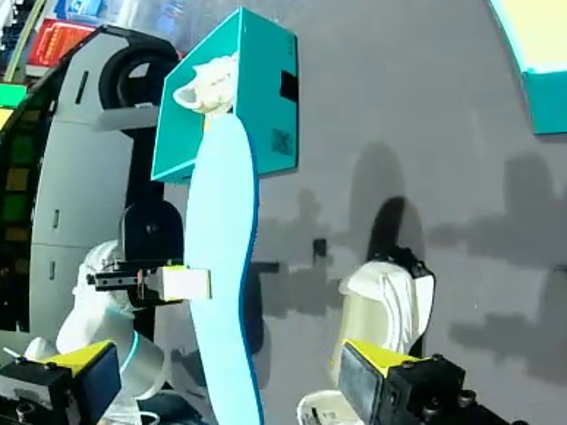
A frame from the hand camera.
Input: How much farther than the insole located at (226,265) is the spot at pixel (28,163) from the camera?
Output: 65.4 in
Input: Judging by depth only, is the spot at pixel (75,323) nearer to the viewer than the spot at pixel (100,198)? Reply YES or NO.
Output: YES
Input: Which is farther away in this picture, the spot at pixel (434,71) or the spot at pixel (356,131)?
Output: the spot at pixel (356,131)
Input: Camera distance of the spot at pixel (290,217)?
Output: 21.9 in
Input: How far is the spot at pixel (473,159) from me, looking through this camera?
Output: 13.0 in
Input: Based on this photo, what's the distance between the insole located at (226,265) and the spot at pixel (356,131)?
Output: 13.6 in
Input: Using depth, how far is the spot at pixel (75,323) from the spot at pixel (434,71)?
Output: 24.3 in
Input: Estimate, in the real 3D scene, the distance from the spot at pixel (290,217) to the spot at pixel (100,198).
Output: 90.7 in
